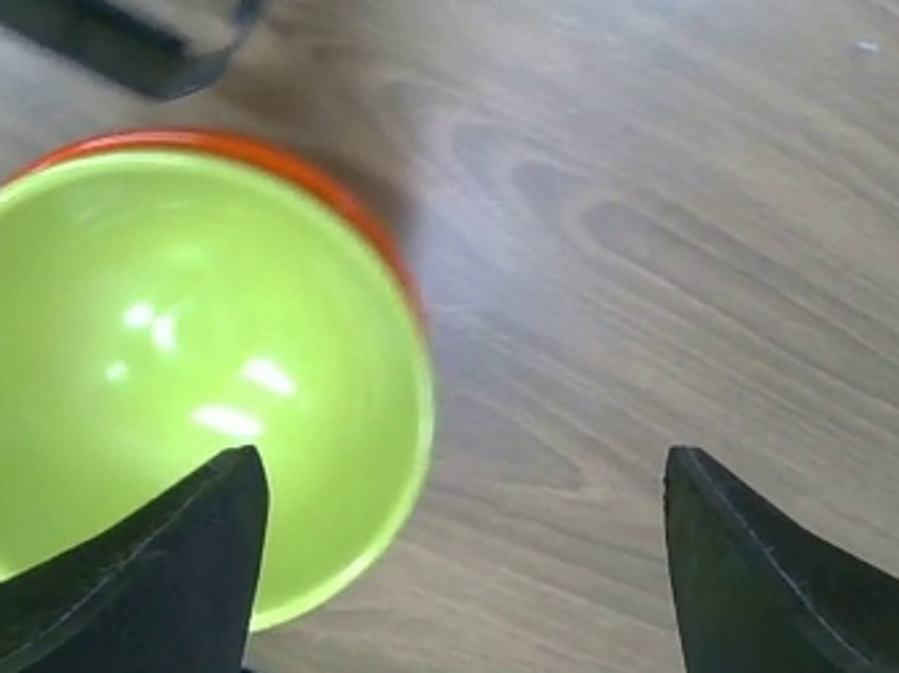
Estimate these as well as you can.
Compared with the right side of the image, does the left side show less or more of the bowl @ (139, 313)? more
To lose sight of the bowl @ (139, 313) as quickly as possible by panning, which way should the camera go, right or left? right
